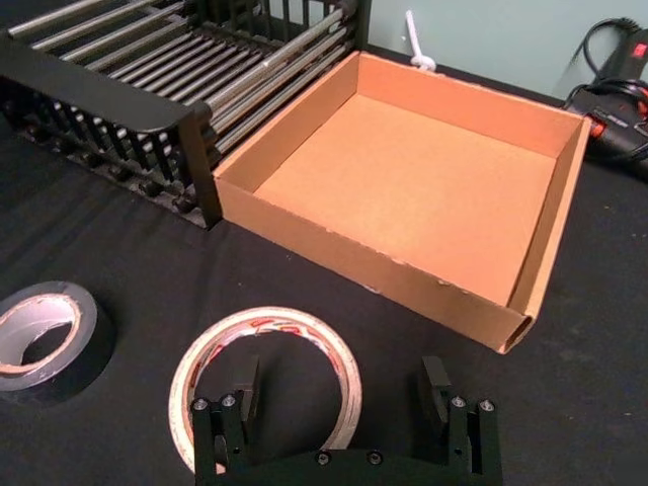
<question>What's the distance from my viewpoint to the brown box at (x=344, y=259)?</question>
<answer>23.5 cm</answer>
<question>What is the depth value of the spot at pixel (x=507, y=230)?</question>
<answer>27.4 cm</answer>
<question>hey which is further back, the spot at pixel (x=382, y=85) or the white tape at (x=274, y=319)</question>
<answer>The spot at pixel (x=382, y=85)</answer>
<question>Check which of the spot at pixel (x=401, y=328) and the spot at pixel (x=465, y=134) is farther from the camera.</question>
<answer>The spot at pixel (x=465, y=134)</answer>
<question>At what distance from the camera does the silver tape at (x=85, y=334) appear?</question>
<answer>19.7 cm</answer>
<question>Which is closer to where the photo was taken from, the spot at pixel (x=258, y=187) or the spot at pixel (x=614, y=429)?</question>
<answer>The spot at pixel (x=614, y=429)</answer>
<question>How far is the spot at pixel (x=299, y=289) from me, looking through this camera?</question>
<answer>24.4 cm</answer>
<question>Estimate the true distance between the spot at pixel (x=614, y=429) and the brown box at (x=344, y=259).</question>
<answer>15.9 cm</answer>
